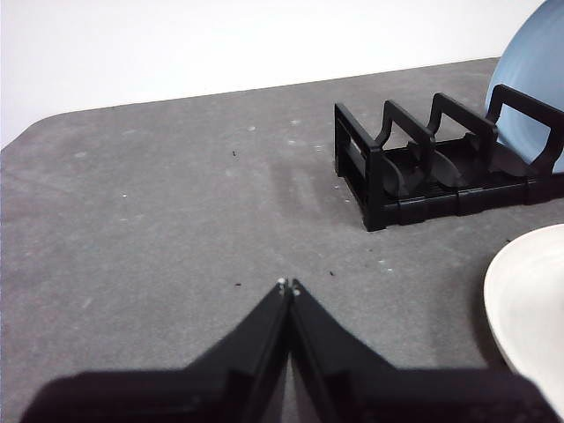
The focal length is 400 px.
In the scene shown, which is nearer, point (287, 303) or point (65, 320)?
point (287, 303)

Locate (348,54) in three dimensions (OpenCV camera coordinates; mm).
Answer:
(110, -292, 741)

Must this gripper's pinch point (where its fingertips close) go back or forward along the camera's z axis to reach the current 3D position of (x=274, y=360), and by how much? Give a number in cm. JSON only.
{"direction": "back", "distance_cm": 3.8}

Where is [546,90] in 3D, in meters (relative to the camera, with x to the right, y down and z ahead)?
(0.263, -0.124, 0.409)

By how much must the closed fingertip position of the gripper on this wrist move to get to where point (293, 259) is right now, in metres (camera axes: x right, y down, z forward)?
(0.004, 0.012, 0.193)

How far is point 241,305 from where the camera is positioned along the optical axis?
0.287m

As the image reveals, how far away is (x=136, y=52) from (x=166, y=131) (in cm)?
19.9

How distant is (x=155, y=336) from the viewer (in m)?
0.271

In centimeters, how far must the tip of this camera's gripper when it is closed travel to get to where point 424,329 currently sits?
16.0

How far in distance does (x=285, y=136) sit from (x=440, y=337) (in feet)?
1.176

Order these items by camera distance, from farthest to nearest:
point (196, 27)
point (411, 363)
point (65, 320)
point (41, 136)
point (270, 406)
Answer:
point (196, 27), point (41, 136), point (65, 320), point (411, 363), point (270, 406)

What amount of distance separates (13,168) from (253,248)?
0.389m

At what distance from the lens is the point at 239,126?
0.586m

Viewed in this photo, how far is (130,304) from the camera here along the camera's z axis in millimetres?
298

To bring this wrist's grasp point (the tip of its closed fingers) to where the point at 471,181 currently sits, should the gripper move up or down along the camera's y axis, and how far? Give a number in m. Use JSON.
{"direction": "up", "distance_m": 0.054}

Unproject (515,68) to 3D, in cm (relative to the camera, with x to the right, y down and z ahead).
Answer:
(24.3, -15.5, 43.2)

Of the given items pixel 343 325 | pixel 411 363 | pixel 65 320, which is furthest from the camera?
pixel 65 320

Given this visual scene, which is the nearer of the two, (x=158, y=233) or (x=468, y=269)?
(x=468, y=269)

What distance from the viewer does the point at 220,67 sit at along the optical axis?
721 mm

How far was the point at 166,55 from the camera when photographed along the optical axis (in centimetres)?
69.8

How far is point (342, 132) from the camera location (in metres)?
0.407

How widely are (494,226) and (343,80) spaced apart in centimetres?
47.7

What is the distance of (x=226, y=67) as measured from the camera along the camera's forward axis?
722mm

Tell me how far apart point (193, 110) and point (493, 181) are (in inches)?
18.75

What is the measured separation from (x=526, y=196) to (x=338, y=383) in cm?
36.2

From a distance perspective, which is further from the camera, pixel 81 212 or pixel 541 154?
pixel 81 212

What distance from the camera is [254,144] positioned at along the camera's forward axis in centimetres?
52.8
